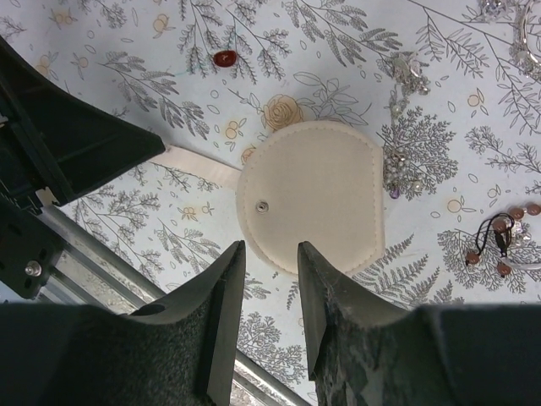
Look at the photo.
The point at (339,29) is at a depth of 23.0 centimetres.
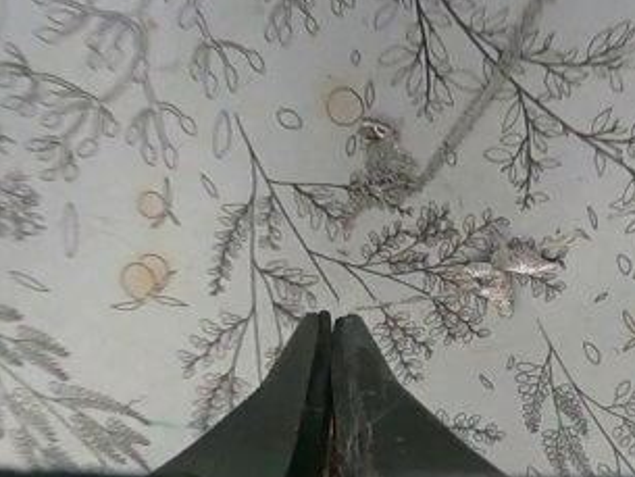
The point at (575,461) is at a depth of 20.9 centimetres.
